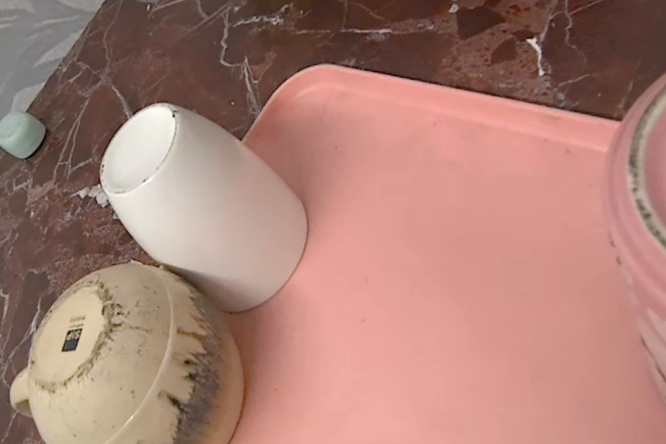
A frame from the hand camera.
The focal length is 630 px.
Jaw opening for the white mug at [209, 209]? Answer in a sentence.
That'd be about 0.072m.
From the camera, how far is the pink tray? Answer in a sentence.
It's 0.270m away.
length the white mug at [209, 209] please
Tell me briefly.
around 0.119m
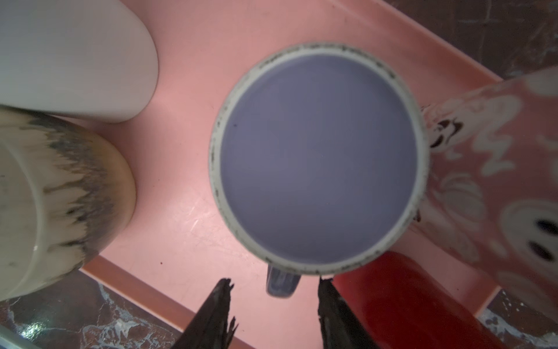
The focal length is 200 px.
Jaw opening for the lavender mug at [318, 148]? Answer in a sentence.
That'd be about 0.074m.
From the camera, how far is the lavender mug at [318, 148]? Answer in a sentence.
It's 0.067m away.
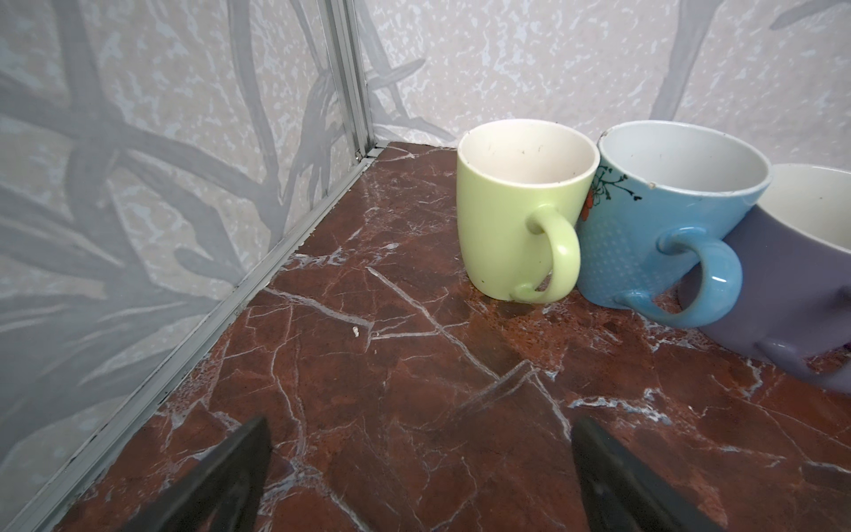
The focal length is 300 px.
Jaw opening for the green mug? Answer in a sentence.
That'd be about 0.071m.
From the camera, how far is the green mug? Answer in a sentence.
It's 0.220m away.
